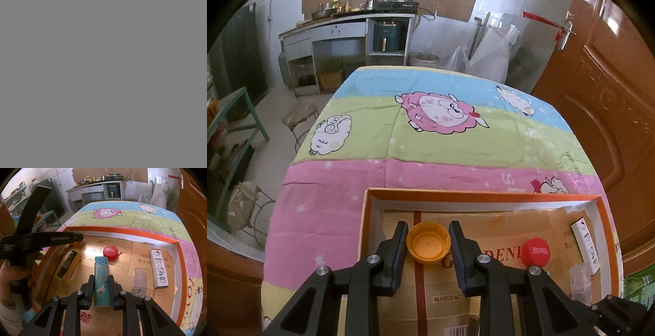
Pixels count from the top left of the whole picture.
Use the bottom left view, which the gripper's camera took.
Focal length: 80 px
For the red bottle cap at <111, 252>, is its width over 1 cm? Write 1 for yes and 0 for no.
1

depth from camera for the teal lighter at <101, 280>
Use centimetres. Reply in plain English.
That's 11.7 cm.

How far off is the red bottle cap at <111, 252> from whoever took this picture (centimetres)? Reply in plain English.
Roughly 15.0 cm from the viewpoint.

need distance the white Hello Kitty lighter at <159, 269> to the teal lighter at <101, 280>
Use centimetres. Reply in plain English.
Estimated: 10.2 cm.

